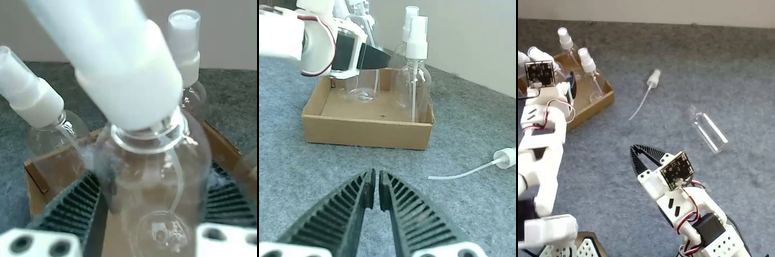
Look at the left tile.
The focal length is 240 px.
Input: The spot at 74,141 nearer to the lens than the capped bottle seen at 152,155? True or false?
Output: False.
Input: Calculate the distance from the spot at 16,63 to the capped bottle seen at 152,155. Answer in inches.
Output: ~3.0 inches.
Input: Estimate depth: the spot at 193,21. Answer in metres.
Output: ~0.130 metres.
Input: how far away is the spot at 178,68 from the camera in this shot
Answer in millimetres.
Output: ~145 millimetres.
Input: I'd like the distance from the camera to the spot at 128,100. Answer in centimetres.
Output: ~6.7 centimetres.
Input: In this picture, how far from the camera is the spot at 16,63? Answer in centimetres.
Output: ~11.2 centimetres.
